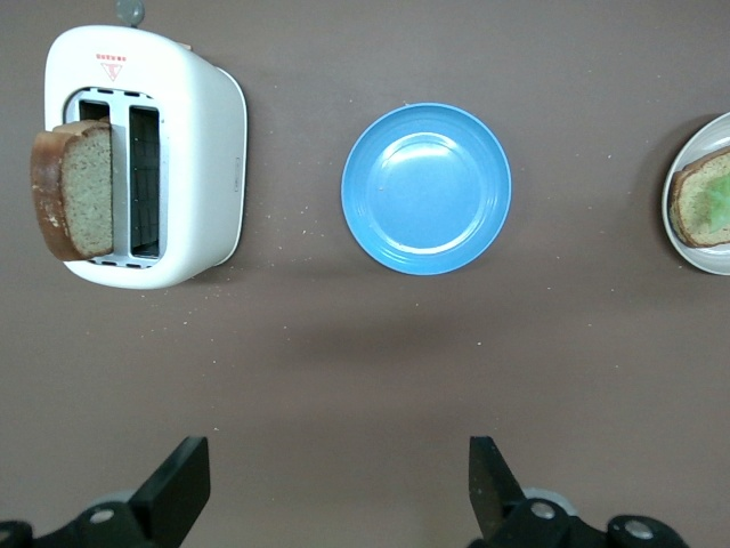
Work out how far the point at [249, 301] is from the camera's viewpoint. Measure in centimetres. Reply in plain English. Along the camera's viewing axis, the point at [249, 301] is 57.1 centimetres out.
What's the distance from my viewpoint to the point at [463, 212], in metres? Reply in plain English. The distance from the camera to the point at [463, 212] is 0.539 metres.
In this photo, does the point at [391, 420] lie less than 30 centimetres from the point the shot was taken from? no
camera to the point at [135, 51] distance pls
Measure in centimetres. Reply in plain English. The distance between the lens and the point at [135, 51] is 35.4 centimetres.
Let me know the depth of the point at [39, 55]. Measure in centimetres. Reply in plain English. Measured from the camera, the point at [39, 55] is 50.2 centimetres away.
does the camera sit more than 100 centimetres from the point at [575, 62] no
